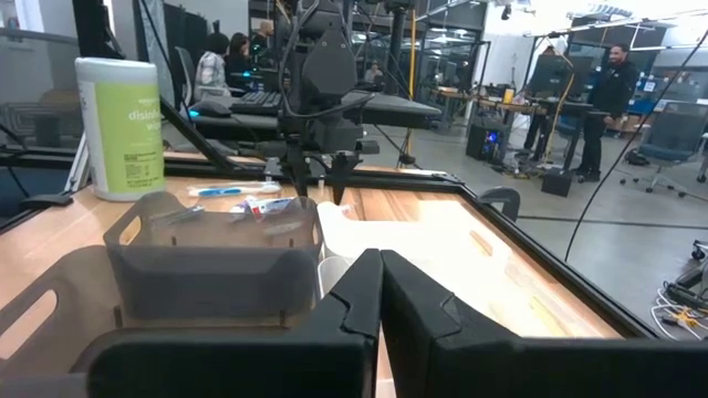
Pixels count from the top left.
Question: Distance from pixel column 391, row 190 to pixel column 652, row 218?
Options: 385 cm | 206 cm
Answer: 385 cm

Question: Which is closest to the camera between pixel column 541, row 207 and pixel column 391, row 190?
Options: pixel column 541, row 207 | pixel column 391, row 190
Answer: pixel column 391, row 190

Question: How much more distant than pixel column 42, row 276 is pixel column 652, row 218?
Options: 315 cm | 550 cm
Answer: 315 cm

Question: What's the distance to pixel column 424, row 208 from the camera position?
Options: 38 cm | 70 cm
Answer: 70 cm

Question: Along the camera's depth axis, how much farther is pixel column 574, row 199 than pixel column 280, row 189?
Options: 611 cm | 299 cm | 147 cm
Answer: 299 cm

